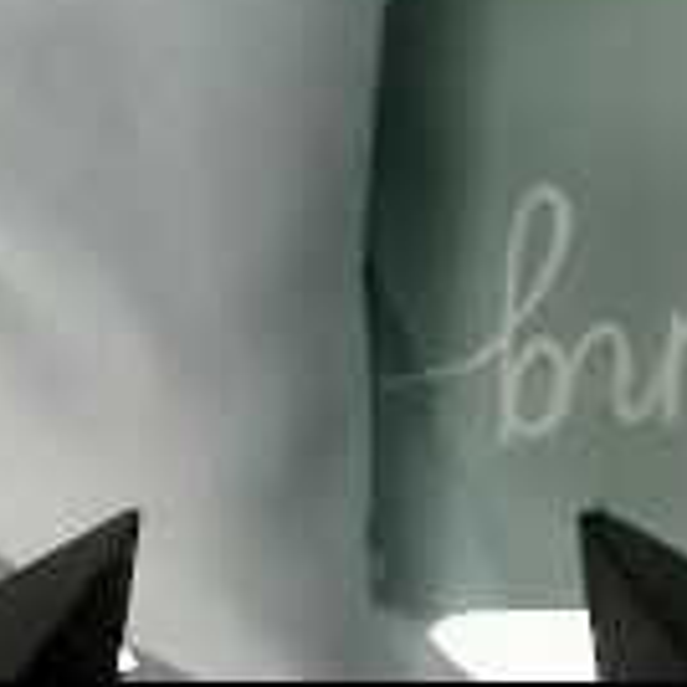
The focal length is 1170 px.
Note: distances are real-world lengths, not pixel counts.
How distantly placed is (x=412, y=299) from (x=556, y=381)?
0.028m

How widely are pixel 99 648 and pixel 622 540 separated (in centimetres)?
8.0

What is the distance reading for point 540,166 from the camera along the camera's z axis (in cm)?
16.9

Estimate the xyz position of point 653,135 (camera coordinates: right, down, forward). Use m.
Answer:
(0.041, -0.028, 0.155)

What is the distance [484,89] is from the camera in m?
0.169

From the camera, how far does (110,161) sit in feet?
0.766

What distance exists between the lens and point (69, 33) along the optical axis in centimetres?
22.4

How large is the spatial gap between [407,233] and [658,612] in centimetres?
7.0

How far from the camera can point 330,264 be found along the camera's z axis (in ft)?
0.672

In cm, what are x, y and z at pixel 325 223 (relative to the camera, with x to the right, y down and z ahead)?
(-0.3, -2.1, 20.1)

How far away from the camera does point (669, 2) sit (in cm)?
14.5

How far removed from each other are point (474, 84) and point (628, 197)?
2.8 centimetres

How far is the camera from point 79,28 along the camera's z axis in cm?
22.2

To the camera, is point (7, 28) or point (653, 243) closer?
point (653, 243)

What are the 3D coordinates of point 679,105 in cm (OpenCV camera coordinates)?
(4.3, -3.1, 15.0)

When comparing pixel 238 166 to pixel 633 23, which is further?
pixel 238 166

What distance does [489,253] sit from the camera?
0.182 metres

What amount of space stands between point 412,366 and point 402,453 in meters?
0.020

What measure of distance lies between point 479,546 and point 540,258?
0.204 feet

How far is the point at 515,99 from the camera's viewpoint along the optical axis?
16.7 cm

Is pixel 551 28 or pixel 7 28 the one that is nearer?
pixel 551 28
